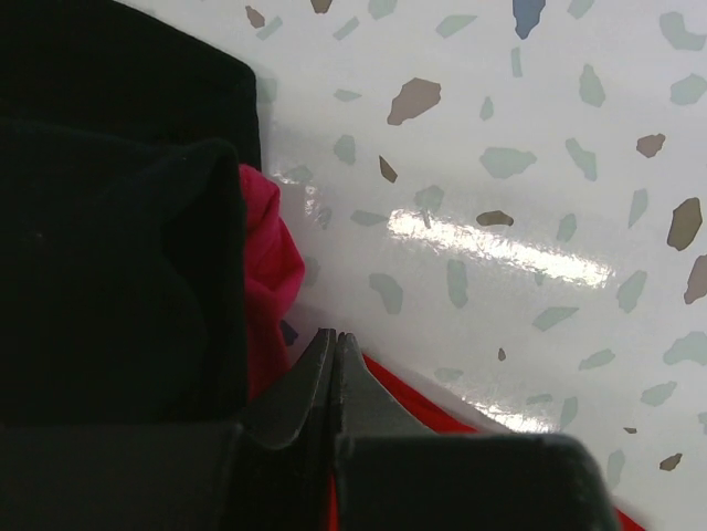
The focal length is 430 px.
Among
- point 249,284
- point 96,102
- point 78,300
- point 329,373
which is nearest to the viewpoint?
point 78,300

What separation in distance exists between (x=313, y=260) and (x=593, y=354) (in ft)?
0.388

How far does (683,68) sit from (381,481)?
19.5cm

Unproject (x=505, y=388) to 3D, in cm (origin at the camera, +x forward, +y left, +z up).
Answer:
(17.3, -5.8, -4.8)

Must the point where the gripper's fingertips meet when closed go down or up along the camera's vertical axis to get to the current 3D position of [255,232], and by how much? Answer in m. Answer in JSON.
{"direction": "up", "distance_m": 0.036}

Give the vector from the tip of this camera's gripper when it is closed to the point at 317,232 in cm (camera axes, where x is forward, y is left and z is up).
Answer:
(1.6, 0.8, 3.8)

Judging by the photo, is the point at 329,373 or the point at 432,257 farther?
the point at 432,257

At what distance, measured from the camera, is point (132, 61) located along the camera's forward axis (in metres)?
0.151

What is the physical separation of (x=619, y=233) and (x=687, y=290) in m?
0.037

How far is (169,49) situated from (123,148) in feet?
0.292

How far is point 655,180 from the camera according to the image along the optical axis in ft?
0.536

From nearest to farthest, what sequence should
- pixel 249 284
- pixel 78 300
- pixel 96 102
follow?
pixel 78 300
pixel 249 284
pixel 96 102

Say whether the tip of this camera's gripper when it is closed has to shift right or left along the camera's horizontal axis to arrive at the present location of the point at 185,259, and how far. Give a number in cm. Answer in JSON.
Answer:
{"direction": "left", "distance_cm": 2.8}

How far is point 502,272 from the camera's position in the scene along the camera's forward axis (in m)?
0.167

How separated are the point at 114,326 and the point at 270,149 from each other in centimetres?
9.9

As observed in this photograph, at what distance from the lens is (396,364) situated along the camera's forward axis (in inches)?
6.74

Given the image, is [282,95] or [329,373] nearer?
[329,373]

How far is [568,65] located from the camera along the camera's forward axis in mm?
157

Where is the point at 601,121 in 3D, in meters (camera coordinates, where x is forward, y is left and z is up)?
(0.160, -0.090, 0.056)

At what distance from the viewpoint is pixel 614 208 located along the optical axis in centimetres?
16.4

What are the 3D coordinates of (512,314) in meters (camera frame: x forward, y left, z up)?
(0.169, -0.060, -0.018)

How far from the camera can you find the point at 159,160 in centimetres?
8.1

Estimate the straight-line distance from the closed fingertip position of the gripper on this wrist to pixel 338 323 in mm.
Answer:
21

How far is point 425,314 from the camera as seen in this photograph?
169 millimetres

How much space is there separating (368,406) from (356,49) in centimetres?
12.9

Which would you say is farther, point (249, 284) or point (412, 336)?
point (412, 336)

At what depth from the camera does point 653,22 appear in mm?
156
